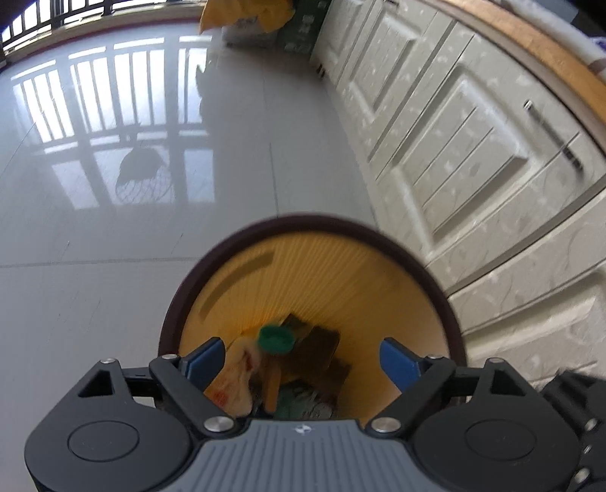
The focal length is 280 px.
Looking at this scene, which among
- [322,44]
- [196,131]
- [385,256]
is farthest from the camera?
[322,44]

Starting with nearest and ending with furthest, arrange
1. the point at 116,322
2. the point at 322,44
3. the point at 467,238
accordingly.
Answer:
the point at 467,238, the point at 116,322, the point at 322,44

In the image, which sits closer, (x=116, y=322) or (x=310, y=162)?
(x=116, y=322)

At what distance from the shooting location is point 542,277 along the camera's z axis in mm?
231

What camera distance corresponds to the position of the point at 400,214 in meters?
0.499

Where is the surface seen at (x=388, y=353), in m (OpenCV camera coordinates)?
(0.042, 0.038, 0.131)

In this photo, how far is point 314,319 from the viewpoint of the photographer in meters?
0.388

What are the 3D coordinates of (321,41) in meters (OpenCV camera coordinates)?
(0.072, -0.886, 0.794)

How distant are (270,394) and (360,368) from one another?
0.125m

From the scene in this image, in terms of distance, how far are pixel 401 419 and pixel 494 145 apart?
373 millimetres

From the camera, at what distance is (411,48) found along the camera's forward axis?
38.4cm

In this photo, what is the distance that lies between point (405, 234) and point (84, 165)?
73.3cm

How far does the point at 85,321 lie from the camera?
363 millimetres

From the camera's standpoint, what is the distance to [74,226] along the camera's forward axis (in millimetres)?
423

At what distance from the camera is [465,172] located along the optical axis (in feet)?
1.097

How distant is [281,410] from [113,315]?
30.6 cm

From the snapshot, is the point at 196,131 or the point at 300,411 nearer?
the point at 300,411

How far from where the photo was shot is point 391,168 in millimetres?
518

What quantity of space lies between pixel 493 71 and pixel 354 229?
317 mm

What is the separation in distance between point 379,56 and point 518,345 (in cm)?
63.6

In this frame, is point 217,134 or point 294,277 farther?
point 217,134

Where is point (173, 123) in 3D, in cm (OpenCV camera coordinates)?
(-33.9, -40.0, 60.7)

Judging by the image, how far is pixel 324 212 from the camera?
586 mm
